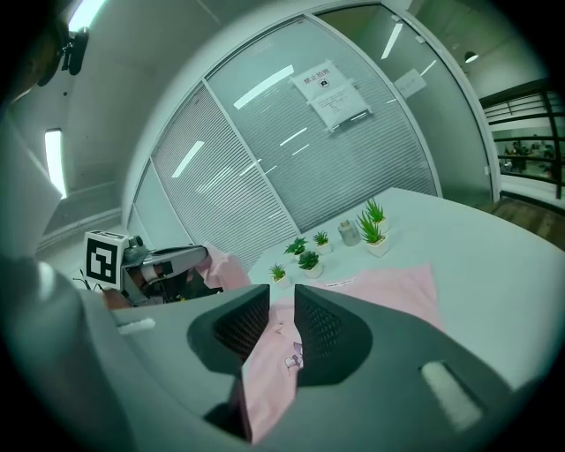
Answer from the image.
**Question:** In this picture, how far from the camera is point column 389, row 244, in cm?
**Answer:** Roughly 33.0cm.

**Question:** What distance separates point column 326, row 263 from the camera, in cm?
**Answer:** Roughly 45.5cm.

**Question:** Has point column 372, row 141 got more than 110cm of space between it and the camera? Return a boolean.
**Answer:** False

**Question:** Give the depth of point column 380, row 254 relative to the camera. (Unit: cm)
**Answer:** Roughly 31.5cm.

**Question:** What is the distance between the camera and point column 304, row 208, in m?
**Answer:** Roughly 0.929m.

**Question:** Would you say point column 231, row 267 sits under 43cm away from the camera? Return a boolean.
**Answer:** True

